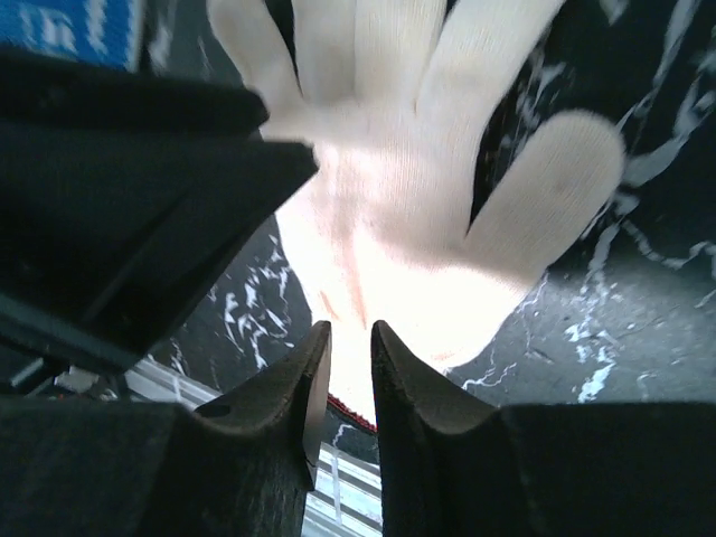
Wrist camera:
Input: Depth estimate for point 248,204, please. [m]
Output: 0.132
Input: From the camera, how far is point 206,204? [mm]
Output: 123
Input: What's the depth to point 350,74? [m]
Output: 0.170
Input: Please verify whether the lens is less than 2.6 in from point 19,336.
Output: no
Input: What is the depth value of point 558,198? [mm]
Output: 149
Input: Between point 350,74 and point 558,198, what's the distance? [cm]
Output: 9.1
